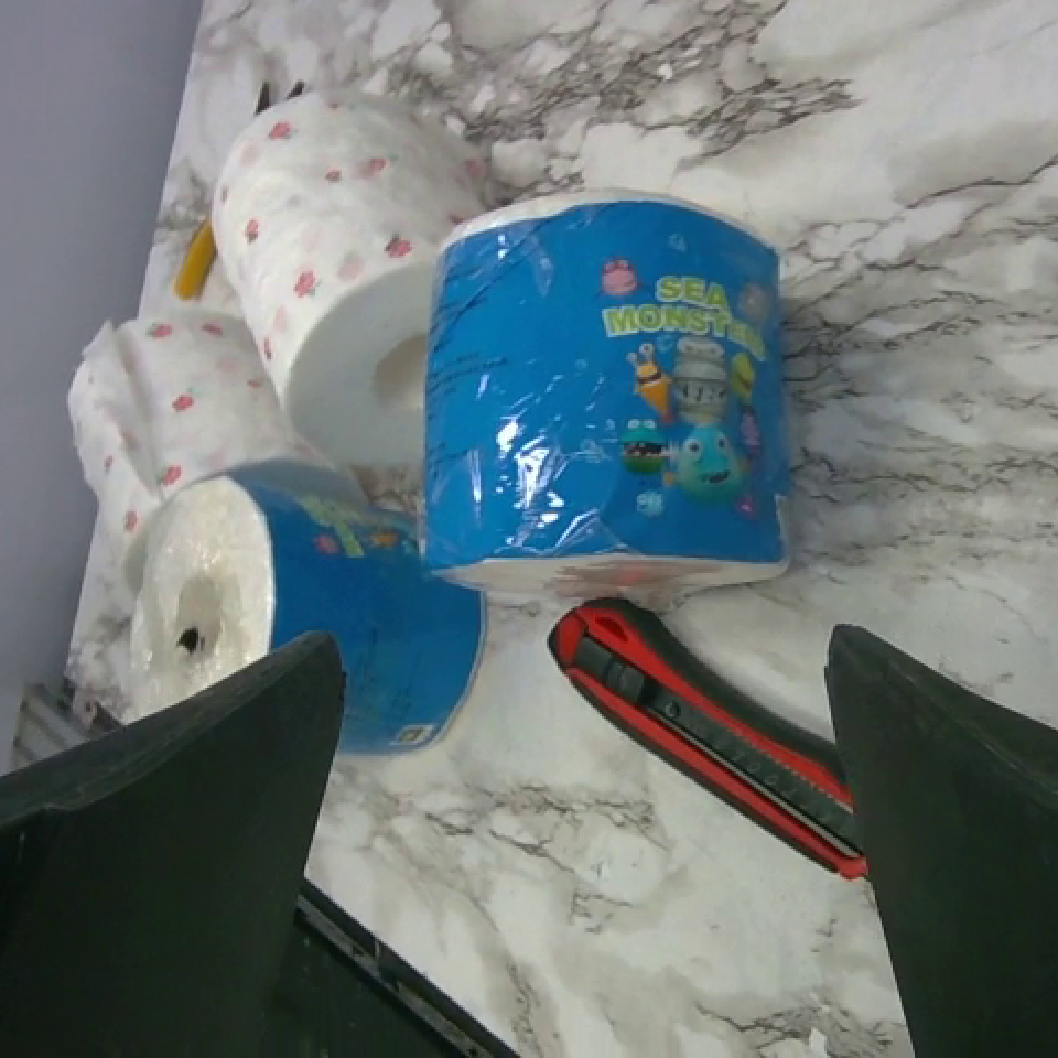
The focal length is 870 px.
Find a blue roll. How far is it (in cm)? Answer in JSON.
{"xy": [607, 450], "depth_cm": 22.1}
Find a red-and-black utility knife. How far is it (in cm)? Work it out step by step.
Location: (765, 765)
Edge pixels: (689, 777), (747, 699)
Size in pixels = √((747 − 689)² + (777 − 699)²) = 97 px
Physical size ≈ 3.2 cm
Depth = focal length × physical size ÷ size in pixels = 870 × 3.2 ÷ 97 = 28.7 cm
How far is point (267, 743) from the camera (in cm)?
11.5
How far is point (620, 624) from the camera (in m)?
0.313
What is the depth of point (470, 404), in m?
0.238
